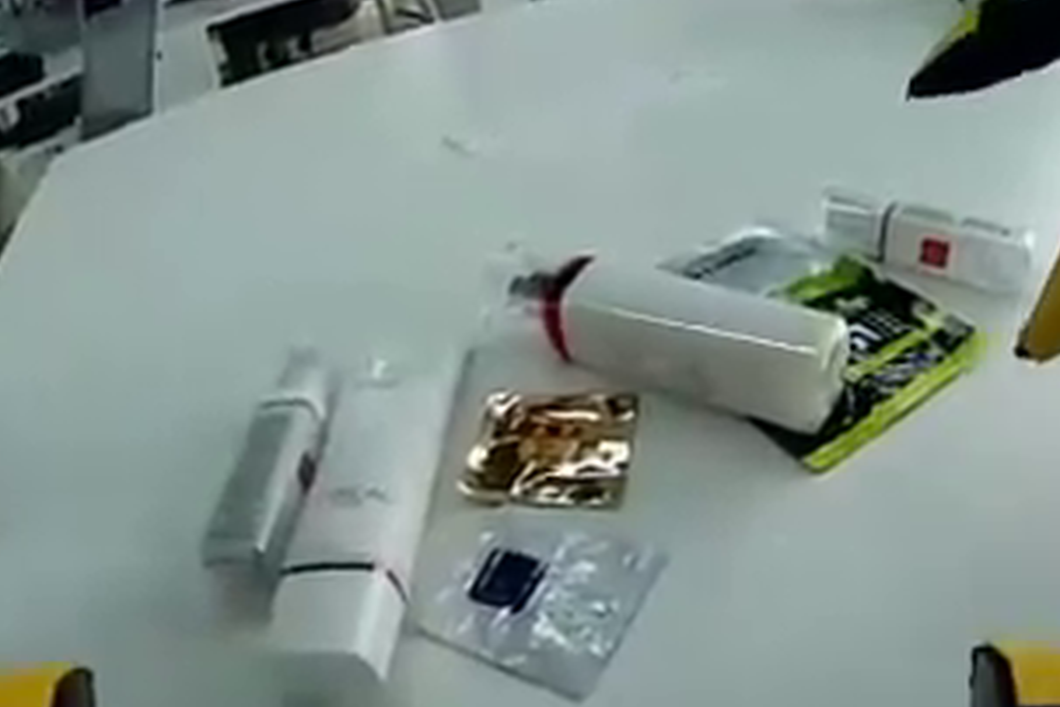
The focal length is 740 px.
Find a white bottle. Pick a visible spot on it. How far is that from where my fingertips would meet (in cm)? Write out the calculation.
Where the fingertips would meet: at (517, 609), depth ~ 12.4 cm
White bottle: at (739, 351), depth ~ 27.8 cm
Forward = object depth - fingertip depth = 27.8 - 12.4 = 15.4 cm
Right of the fingertips ~ 8.3 cm
Down from the fingertips ~ -4.0 cm
Straight-line distance = sqrt(forward**2 + right**2 + down**2) = sqrt(15.4**2 + 8.3**2 + (-4.0)**2) = 17.9 cm
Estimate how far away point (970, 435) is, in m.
0.26
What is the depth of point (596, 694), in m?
0.20
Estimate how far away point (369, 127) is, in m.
0.70
